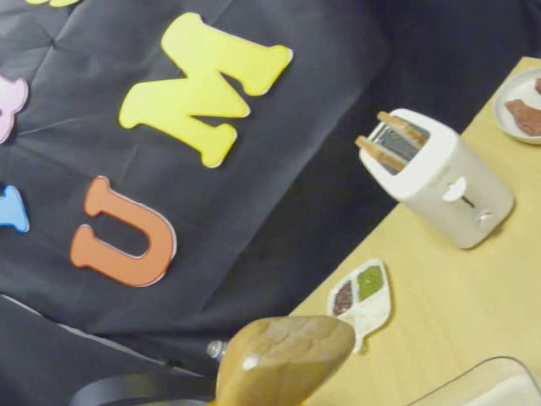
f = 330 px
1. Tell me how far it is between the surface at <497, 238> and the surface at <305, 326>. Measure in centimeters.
44.1
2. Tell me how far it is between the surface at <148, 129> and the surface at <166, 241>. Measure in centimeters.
33.5
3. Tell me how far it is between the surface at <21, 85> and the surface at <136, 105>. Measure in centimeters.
40.8
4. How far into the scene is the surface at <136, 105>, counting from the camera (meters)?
0.701
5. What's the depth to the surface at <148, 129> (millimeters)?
721
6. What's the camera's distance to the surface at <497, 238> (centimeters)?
37.9
